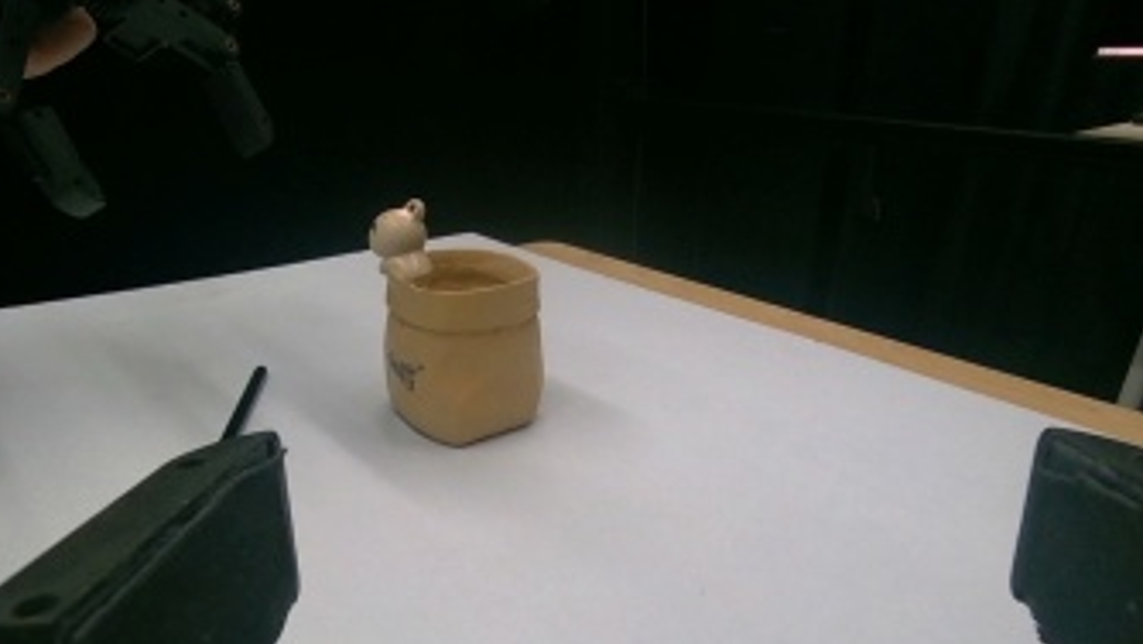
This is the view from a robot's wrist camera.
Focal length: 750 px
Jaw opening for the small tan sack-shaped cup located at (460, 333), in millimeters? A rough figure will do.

Approx. 71 mm.

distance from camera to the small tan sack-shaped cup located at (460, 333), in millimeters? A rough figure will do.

Approx. 331 mm.

